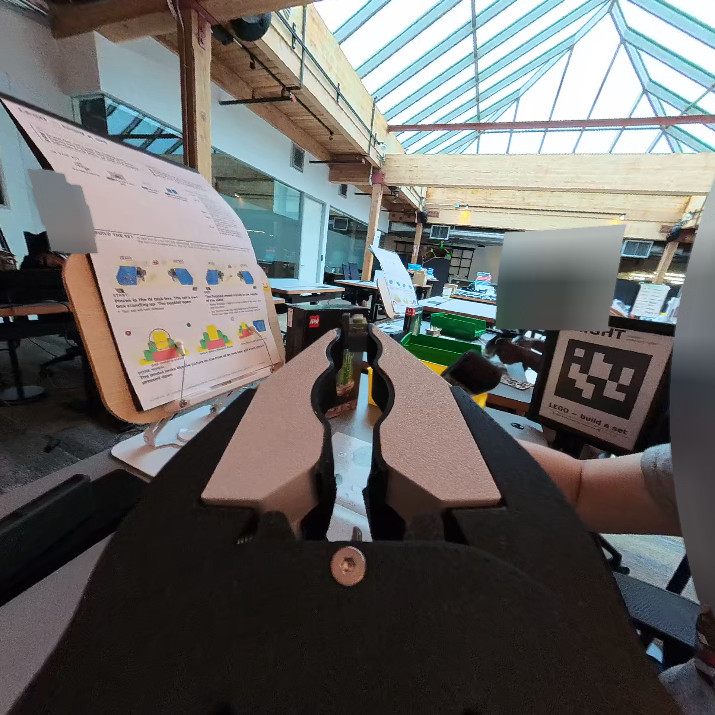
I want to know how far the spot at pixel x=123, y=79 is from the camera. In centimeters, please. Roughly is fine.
317 centimeters.
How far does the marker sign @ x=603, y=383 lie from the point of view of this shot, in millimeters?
688 millimeters.
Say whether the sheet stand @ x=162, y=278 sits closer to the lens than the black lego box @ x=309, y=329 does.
Yes.
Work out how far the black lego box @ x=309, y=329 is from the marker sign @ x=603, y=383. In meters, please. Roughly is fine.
0.68 meters.
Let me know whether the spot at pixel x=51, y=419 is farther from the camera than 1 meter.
Yes.
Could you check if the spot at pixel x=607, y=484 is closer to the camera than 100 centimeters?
Yes.
